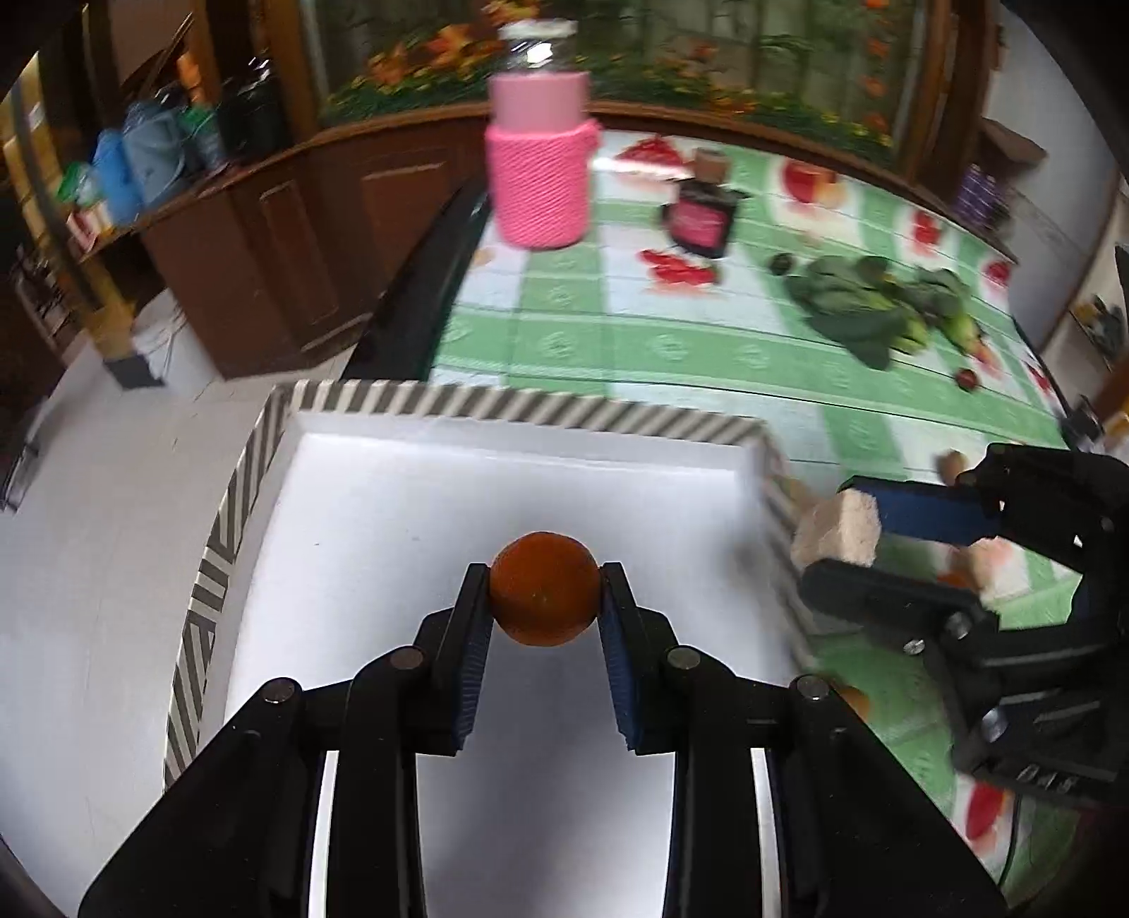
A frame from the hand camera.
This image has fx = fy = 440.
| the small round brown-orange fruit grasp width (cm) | 2.8 |
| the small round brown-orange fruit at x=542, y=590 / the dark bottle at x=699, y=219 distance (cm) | 32.2 |
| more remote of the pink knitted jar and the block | pink knitted jar |
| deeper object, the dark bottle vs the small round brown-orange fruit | dark bottle |
